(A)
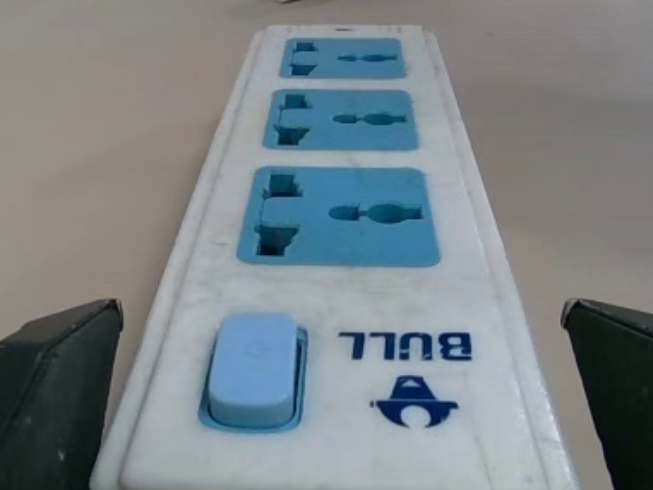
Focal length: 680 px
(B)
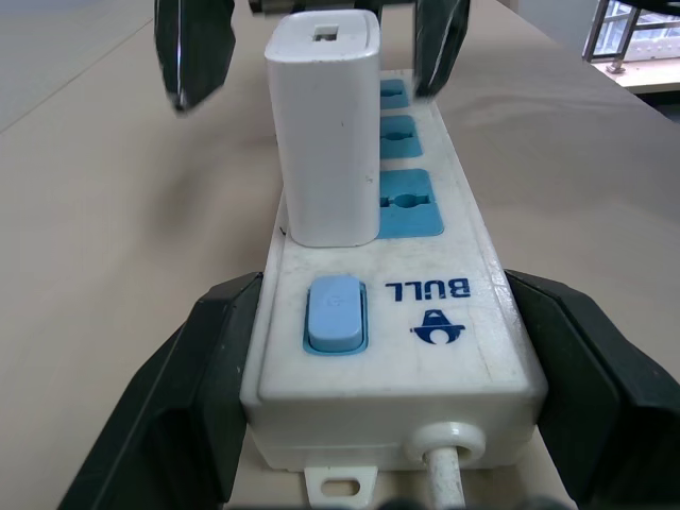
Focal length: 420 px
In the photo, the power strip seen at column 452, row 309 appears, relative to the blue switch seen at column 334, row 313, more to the right.
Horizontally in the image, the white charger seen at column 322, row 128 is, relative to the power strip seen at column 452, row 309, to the left.
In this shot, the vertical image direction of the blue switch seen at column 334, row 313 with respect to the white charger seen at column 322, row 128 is down.
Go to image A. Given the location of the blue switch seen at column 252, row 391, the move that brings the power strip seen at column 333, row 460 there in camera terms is 0.009 meters to the left, 0.007 meters up and 0.004 meters forward.
